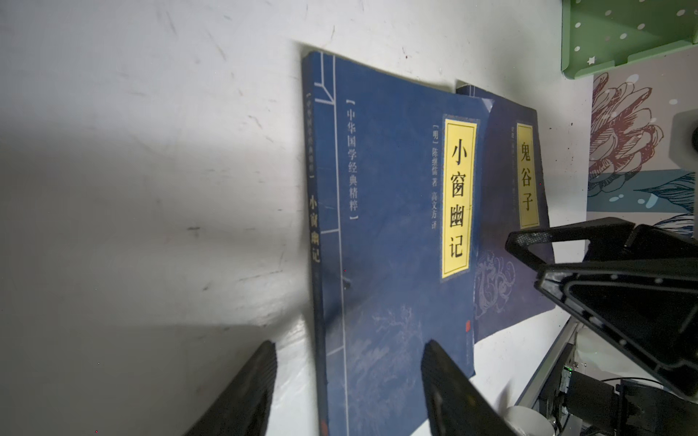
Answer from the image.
From the camera's perspective, does the hand sit right or left of the navy book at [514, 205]?

left

Relative to where the yellow label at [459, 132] is, is the navy book closer to the lens or farther from it?

farther

Which side of the jaws is the yellow label on in the picture, left or right?

right

If the robot picked up the yellow label and carried it over to the navy book, would it move up or down in the image?

down

